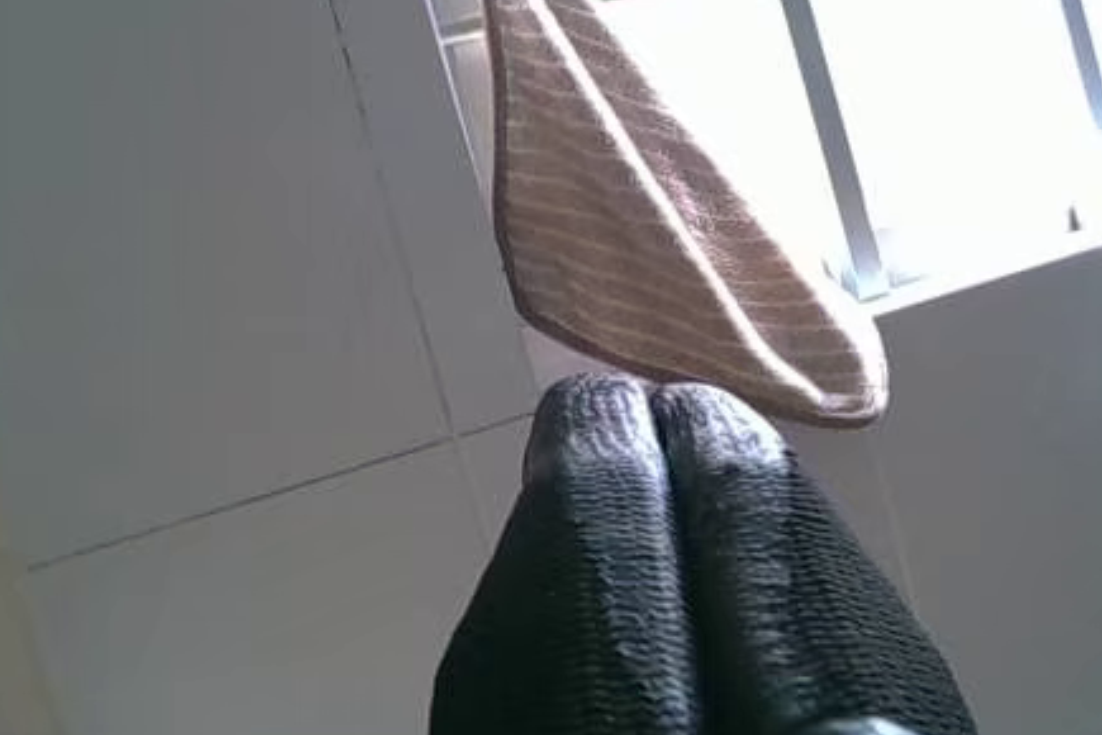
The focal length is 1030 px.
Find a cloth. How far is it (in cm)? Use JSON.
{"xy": [639, 201], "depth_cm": 47.5}
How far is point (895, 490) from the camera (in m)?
0.51
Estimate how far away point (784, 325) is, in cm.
47.4
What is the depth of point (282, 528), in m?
0.45
